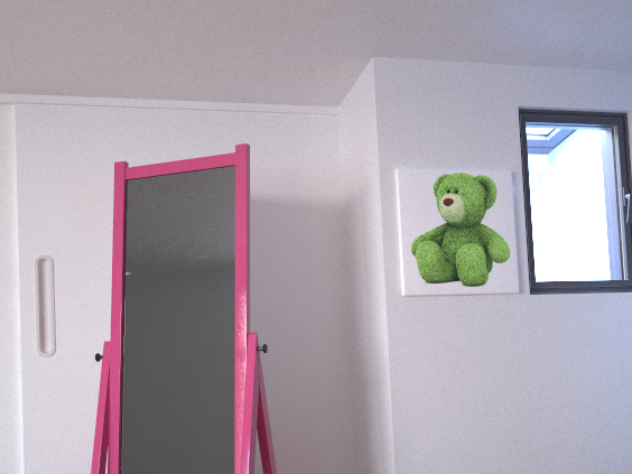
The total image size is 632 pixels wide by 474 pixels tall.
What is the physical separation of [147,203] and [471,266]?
1145 mm

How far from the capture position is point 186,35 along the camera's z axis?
3.22 metres

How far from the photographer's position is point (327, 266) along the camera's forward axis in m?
3.73

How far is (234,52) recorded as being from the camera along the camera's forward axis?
335 centimetres

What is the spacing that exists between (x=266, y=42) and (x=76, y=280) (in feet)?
3.41

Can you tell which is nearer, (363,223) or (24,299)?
(24,299)

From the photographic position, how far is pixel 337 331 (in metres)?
3.71

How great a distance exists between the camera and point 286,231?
12.1ft

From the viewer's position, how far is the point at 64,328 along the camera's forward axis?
338 centimetres

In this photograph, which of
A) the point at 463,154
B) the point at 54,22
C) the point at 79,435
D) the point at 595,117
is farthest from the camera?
the point at 595,117

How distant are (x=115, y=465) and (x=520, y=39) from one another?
199 centimetres

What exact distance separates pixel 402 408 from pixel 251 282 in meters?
0.72

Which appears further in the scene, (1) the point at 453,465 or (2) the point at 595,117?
(2) the point at 595,117

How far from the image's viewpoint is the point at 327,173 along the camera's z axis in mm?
3781

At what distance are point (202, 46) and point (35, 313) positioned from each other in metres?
1.06

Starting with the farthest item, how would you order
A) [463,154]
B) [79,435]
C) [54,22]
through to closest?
[463,154] → [79,435] → [54,22]

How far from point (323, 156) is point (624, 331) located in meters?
1.30

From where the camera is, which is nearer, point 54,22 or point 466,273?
point 54,22

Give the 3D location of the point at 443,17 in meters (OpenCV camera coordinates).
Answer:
(0.42, -0.72, 3.32)

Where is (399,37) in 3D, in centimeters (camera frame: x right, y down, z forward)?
(28, -67, 340)

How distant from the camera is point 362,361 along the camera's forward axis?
3.59 meters

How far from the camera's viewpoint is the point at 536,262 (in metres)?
3.67

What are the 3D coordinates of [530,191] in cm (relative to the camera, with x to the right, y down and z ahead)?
(79, -17, 371)
